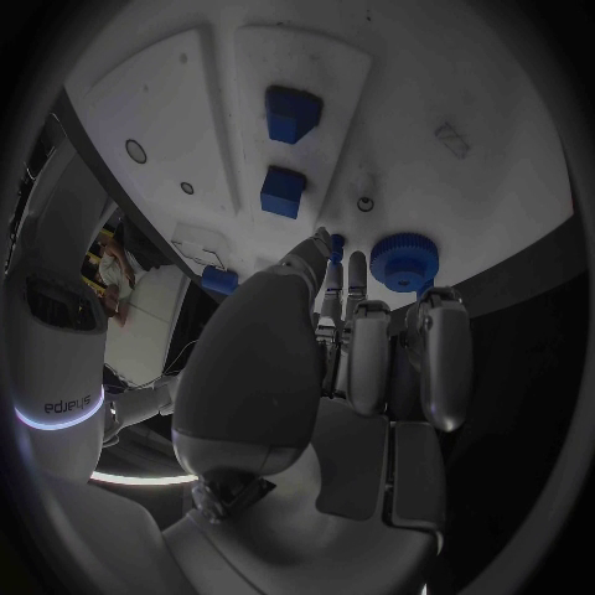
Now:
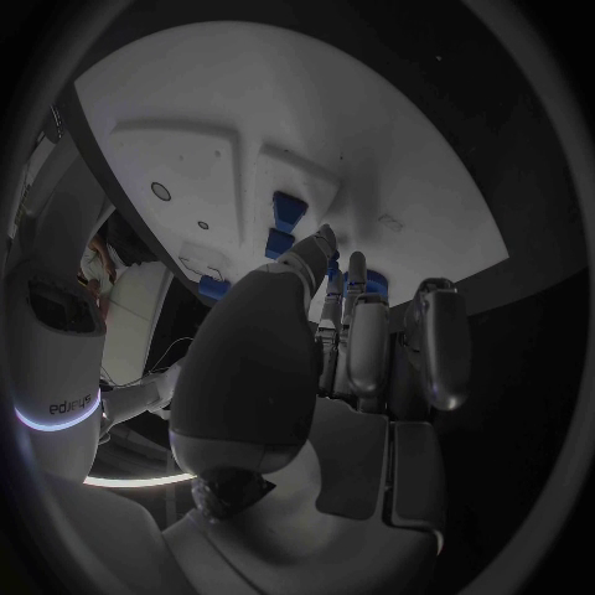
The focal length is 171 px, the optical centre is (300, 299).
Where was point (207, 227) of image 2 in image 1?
[192, 190]
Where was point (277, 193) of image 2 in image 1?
[270, 91]
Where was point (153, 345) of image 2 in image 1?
[171, 347]
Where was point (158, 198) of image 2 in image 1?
[135, 163]
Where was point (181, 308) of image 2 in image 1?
[200, 310]
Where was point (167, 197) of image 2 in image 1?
[143, 158]
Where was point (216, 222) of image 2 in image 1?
[201, 181]
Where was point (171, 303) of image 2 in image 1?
[190, 305]
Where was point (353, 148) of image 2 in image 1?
[385, 2]
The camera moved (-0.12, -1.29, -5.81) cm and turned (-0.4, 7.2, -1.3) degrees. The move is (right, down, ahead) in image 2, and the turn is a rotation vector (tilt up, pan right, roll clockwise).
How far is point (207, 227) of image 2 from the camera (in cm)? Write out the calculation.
Match in image 1: (192, 190)
Lens distortion: too large to triangulate
Depth by eye: about 15.5 cm
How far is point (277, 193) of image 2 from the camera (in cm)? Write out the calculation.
Match in image 1: (270, 91)
Lens distortion: too large to triangulate
Depth by eye: about 10.4 cm
